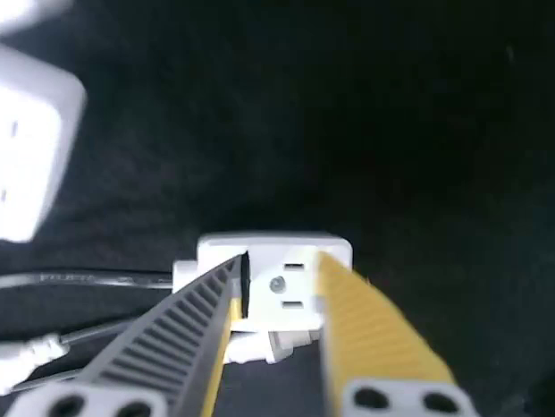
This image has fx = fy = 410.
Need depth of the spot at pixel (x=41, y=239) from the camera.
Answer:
Looks like 5.2in.
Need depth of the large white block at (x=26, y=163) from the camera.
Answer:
Looks like 3.8in.
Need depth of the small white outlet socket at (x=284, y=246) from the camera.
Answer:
Looks like 4.8in.
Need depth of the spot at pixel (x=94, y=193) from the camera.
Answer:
Looks like 4.9in.
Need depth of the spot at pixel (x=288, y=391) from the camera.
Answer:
Looks like 8.2in.
